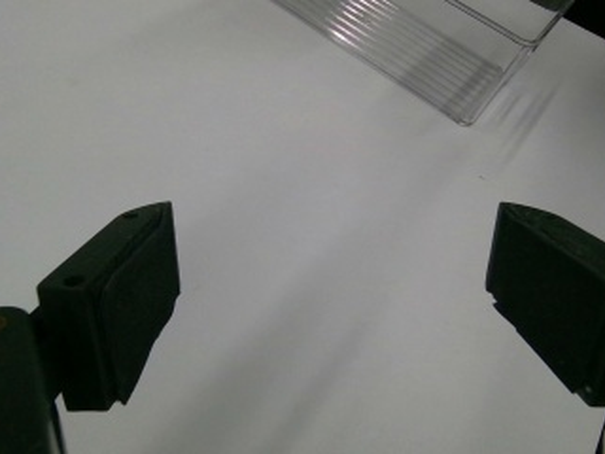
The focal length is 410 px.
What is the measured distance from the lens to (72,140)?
0.236 metres

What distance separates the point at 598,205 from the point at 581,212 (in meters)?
0.020

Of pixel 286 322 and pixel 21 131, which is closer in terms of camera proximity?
pixel 286 322

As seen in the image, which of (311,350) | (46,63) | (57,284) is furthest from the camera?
(46,63)

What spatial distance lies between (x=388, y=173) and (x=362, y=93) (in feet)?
0.243

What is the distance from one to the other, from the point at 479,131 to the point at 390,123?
72mm

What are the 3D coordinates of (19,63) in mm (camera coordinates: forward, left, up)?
(259, 178, 103)

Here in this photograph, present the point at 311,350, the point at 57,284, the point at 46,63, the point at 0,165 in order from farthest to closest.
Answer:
the point at 46,63 → the point at 0,165 → the point at 311,350 → the point at 57,284

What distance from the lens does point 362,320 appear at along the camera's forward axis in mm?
212

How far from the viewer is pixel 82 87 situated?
0.258 meters

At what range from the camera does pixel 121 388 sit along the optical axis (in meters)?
0.074

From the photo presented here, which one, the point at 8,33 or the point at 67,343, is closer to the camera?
the point at 67,343

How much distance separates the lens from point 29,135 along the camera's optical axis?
0.764 feet

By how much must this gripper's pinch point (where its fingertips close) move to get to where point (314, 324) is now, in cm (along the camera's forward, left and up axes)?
(9.5, 0.5, -4.7)

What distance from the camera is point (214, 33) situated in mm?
309

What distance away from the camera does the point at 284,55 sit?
0.310m

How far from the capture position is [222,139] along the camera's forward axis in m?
0.258

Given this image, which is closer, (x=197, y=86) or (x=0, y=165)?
(x=0, y=165)

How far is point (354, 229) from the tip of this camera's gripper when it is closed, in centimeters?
13.0

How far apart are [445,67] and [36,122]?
0.981 ft

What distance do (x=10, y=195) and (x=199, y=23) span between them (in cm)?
18.5

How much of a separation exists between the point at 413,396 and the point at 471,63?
0.284 metres

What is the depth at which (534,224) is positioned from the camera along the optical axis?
0.085 meters

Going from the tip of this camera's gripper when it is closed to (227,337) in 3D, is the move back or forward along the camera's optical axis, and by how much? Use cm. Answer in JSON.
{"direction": "forward", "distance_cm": 8.4}

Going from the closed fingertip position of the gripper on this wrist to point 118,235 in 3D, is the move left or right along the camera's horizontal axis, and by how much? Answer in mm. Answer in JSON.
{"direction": "left", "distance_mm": 49}

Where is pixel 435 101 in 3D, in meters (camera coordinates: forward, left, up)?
(0.313, -0.103, 0.097)

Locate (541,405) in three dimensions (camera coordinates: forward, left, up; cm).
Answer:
(20.5, -12.2, -9.1)
